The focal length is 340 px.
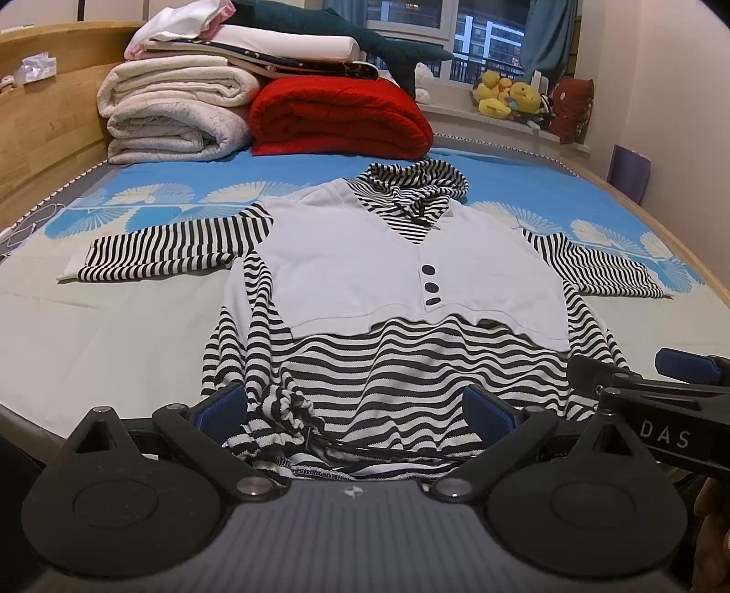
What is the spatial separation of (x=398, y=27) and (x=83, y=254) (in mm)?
2312

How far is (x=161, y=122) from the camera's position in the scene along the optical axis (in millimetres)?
821

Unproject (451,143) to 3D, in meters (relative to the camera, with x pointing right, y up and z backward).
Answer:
(0.410, 0.705, -1.367)

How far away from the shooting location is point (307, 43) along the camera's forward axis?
2.762 feet

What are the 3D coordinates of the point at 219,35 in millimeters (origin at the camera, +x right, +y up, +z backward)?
(-456, 870, -791)

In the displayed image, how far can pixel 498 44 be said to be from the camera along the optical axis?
5.635 feet

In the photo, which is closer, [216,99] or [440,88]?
[216,99]

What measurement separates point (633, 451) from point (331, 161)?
3.122 feet

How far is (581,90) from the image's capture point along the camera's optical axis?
48.34 inches

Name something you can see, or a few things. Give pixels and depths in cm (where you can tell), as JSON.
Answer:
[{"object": "bed", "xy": [113, 319], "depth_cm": 30.0}, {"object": "hoodie", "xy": [410, 273]}]

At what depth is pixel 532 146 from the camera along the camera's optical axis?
144.0cm

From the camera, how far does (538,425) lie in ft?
0.265

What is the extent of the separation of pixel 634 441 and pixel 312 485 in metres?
0.079

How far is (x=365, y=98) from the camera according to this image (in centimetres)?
81.2

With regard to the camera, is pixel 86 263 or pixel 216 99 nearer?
pixel 86 263

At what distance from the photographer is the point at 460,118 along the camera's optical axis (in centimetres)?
142.0

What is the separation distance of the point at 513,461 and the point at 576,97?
1.952 meters

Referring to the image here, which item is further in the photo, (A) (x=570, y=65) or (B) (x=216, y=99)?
(A) (x=570, y=65)
